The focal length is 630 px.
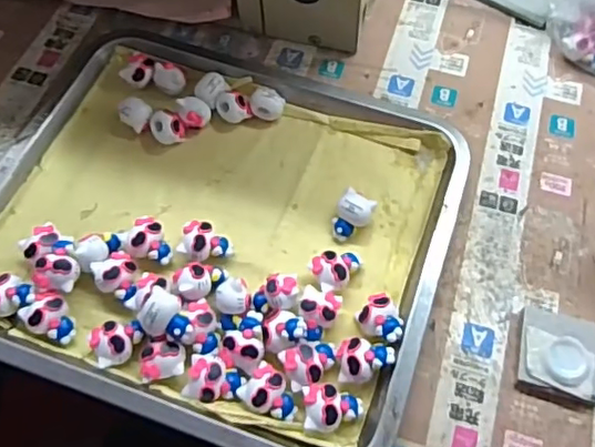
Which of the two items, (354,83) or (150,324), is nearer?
(150,324)

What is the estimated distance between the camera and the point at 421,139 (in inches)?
17.85

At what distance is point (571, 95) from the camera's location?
0.49m

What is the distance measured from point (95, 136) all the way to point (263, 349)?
208mm

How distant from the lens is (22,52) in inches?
20.25

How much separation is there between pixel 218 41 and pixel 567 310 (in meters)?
0.34

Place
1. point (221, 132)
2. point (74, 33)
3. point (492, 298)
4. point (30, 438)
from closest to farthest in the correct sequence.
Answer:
point (492, 298) → point (221, 132) → point (74, 33) → point (30, 438)

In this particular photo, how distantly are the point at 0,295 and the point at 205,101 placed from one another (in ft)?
0.61

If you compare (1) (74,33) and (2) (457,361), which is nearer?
(2) (457,361)

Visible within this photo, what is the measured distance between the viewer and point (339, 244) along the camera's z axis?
428 millimetres

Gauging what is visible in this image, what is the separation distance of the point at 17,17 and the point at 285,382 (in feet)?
1.26

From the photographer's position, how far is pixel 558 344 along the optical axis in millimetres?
386

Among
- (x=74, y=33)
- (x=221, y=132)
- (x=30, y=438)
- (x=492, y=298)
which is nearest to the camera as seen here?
(x=492, y=298)

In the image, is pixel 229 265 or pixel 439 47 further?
pixel 439 47

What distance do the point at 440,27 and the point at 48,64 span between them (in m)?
0.33

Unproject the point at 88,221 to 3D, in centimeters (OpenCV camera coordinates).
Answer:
(-14.1, -0.3, 43.8)

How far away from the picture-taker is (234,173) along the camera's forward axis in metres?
0.46

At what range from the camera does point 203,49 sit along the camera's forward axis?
1.638 ft

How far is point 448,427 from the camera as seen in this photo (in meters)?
0.38

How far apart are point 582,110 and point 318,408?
31.3 cm

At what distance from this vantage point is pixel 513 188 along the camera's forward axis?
451mm

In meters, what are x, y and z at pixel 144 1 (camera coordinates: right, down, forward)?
(-0.128, -0.188, 0.522)

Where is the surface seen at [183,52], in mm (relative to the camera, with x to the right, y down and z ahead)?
(-90, -137, 493)
